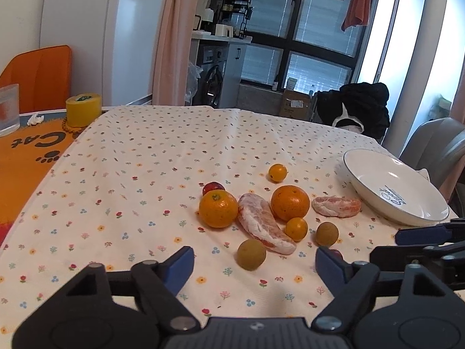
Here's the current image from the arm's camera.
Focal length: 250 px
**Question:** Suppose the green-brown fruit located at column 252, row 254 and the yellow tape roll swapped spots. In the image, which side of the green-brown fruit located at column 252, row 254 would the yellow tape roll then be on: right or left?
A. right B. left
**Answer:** A

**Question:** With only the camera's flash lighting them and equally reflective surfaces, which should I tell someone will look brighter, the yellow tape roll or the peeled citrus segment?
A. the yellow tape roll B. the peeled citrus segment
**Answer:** B

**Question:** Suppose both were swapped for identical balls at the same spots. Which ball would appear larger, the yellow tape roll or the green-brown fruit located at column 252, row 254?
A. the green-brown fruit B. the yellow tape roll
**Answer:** A

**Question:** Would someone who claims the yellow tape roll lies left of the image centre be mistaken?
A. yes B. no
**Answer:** B

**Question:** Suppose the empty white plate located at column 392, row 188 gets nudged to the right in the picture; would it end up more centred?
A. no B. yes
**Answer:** A

